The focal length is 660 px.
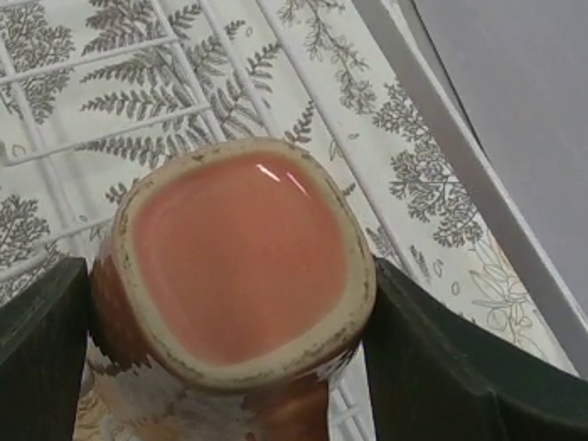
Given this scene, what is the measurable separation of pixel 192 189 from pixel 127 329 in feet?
0.093

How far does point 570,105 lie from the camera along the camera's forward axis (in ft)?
0.906

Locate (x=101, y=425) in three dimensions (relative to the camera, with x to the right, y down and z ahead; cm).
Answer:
(-6.3, 6.7, 21.5)

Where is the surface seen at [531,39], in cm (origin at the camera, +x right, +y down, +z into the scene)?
(10.0, -7.7, 28.5)

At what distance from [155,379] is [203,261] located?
0.074ft

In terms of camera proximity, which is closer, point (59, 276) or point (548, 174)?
point (59, 276)

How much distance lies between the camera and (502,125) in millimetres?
308

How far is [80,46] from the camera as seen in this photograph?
0.858 ft

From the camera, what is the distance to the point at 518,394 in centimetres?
7.9

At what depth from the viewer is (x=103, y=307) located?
127mm

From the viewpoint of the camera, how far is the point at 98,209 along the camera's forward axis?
0.788ft

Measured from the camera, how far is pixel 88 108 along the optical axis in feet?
0.830

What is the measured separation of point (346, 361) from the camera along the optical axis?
127mm

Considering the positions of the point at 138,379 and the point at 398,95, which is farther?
the point at 398,95

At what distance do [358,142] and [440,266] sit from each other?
0.062 metres

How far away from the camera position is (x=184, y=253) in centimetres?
12.0

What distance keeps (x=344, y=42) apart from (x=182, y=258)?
0.676ft

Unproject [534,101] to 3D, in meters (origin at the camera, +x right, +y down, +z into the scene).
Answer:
(0.103, -0.051, 0.291)

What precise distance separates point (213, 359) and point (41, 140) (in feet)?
0.527

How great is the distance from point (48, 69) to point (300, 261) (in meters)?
0.174

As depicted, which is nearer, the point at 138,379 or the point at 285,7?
the point at 138,379
